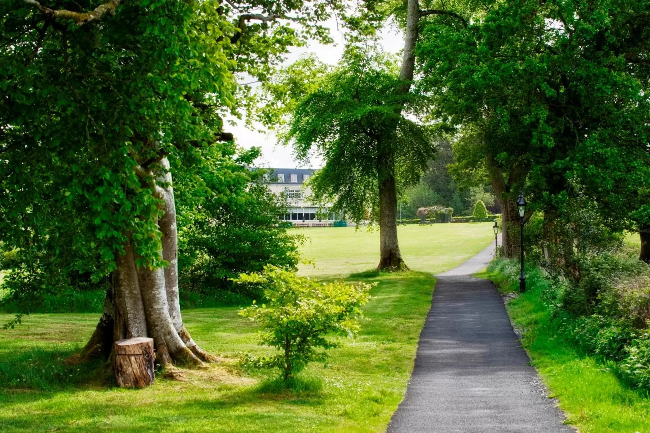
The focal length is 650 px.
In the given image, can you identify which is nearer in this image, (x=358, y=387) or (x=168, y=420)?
(x=168, y=420)

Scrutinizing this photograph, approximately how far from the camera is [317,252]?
56250 millimetres

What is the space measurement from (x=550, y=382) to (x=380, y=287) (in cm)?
1739

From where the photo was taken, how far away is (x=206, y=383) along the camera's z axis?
9773mm

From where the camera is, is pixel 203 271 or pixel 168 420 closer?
pixel 168 420

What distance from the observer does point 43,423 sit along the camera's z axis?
24.7 feet

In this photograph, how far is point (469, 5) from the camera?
31.4m

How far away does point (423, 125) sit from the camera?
33.0 metres

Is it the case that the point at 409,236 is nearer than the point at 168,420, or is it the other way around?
the point at 168,420

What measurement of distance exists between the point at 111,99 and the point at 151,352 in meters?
3.72

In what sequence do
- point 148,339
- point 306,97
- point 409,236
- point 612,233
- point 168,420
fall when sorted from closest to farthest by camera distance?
point 168,420
point 148,339
point 612,233
point 306,97
point 409,236

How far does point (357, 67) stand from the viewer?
31234 mm

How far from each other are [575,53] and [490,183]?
1858 cm

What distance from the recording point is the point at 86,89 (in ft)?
28.9

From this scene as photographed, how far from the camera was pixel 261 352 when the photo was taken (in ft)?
41.4

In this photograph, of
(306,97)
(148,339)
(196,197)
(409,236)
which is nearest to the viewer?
(148,339)

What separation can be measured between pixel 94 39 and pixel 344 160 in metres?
22.7

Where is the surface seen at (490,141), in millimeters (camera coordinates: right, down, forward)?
(6612, -2991, 25938)

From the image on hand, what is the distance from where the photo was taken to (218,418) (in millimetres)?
7871

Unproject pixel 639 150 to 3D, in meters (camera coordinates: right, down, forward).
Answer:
(10.73, -2.24, 22.08)

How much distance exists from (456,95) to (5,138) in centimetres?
1844

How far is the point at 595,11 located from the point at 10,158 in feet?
61.7

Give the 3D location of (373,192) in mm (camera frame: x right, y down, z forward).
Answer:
(2572, -1300, 34531)
